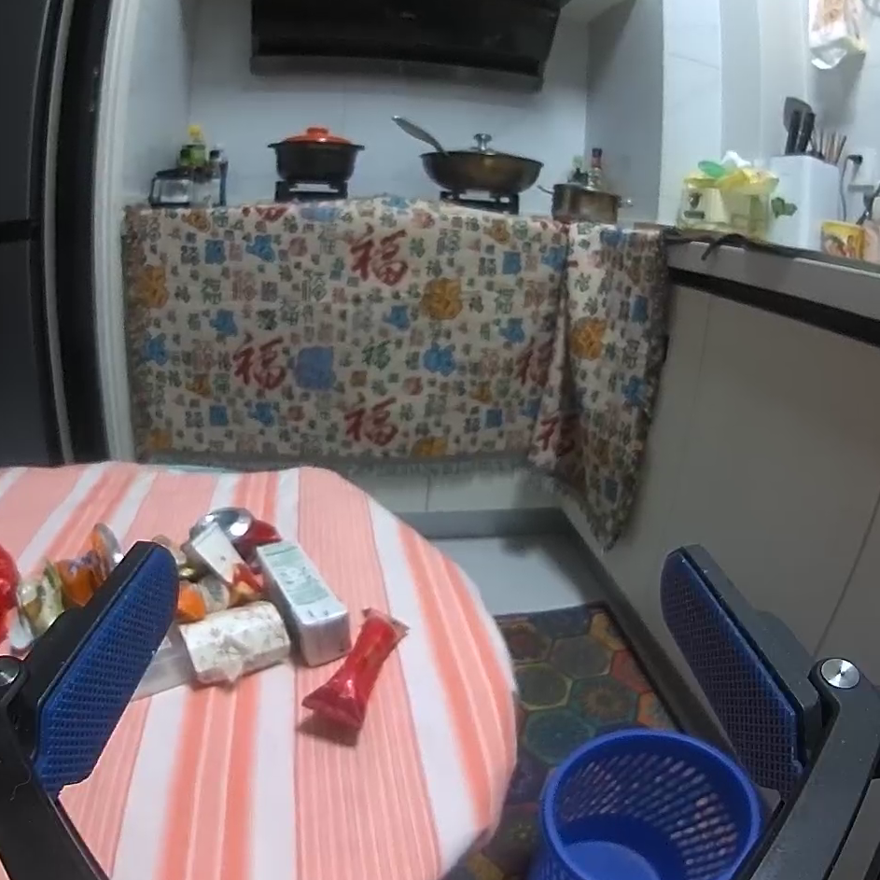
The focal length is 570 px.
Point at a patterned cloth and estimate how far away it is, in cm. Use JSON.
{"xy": [386, 328], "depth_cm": 121.1}
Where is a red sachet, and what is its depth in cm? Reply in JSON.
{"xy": [340, 699], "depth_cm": 34.4}
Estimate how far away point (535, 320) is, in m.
1.253
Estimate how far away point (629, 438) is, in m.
1.026
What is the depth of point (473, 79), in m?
1.633
